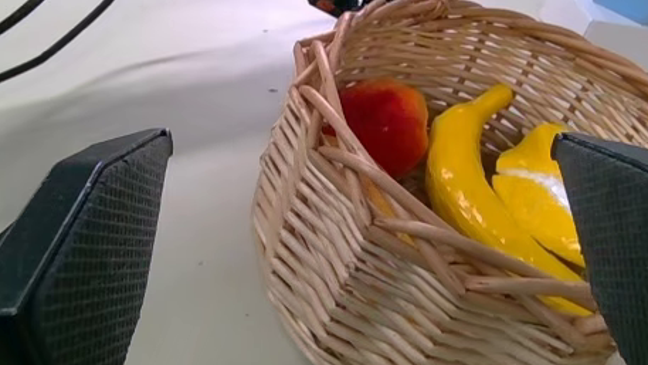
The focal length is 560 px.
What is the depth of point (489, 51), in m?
0.31
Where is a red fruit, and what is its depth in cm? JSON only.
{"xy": [383, 124], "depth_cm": 27.7}
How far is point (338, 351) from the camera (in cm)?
21.0
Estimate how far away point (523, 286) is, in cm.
15.6
